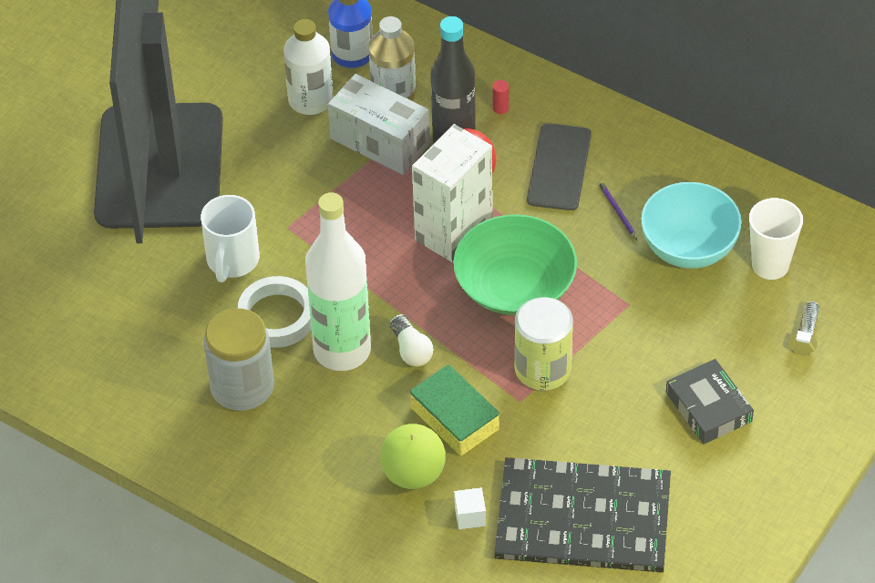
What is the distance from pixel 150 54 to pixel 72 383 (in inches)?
17.43

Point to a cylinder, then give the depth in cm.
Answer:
[500, 97], 389.6 cm

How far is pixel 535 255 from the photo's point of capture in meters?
3.76

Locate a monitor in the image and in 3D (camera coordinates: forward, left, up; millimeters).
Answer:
[171,134], at (3781, 359, 212)

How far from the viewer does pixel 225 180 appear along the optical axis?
3859 millimetres

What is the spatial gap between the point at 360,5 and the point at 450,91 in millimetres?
226

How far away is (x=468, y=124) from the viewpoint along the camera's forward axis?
12.606 feet

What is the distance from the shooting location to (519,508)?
350.5 cm

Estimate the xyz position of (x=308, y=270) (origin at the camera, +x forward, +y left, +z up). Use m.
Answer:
(3.522, 0.162, 0.027)

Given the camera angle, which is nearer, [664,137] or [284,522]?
[284,522]

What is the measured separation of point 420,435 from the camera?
3501 millimetres

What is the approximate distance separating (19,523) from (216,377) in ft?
3.15

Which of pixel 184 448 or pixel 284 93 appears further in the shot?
pixel 284 93

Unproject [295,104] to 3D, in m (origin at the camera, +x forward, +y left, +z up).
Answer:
(3.923, 0.199, 0.263)

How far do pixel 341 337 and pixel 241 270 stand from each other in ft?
0.72

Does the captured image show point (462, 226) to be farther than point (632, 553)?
Yes

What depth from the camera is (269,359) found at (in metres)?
3.58

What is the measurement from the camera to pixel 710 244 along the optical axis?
3769 millimetres

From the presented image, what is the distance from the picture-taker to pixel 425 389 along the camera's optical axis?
3589mm
